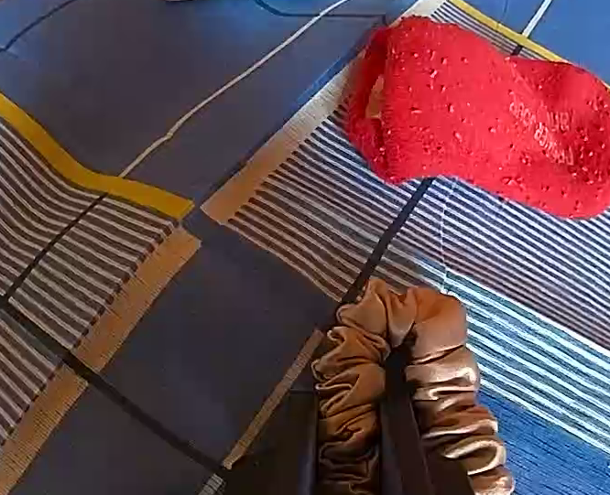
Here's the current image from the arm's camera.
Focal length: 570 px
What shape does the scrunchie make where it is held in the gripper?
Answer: An upside-down U
State how much farther from the camera point 115,90 is than the scrunchie located at 349,457. Answer in centimetres. Reply in plain English.
Answer: Point 115,90 is farther from the camera than the scrunchie located at 349,457 by 7.2 cm.
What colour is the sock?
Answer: Red
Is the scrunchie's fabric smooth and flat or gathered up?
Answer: Gathered up
Give me the range from the camera to point 144,57. Answer in centimetres. Reply in plain English.
Answer: In camera coordinates, point 144,57 has a depth of 19.1 cm.
Between point 528,18 and the sock located at 484,124, what's closest to the camera? Reply in plain English.
Answer: Between point 528,18 and the sock located at 484,124, the one more in the foreground is the sock located at 484,124.
